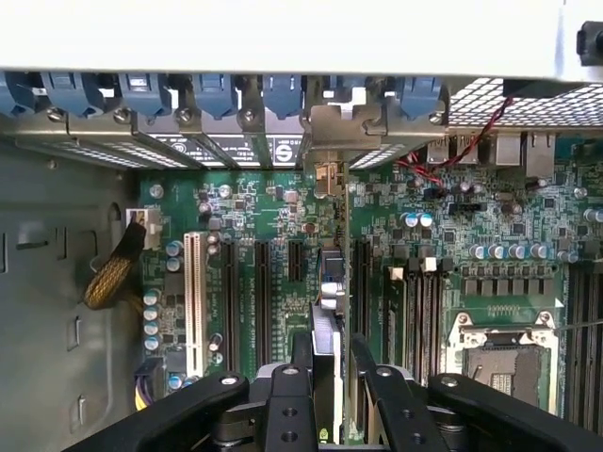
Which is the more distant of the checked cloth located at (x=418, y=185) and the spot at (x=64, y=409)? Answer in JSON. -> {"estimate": null}
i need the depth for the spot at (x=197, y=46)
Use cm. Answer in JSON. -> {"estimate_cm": 7.6}
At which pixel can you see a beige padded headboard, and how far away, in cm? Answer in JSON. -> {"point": null, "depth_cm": null}
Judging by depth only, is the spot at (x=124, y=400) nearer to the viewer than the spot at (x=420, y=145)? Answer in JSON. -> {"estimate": false}
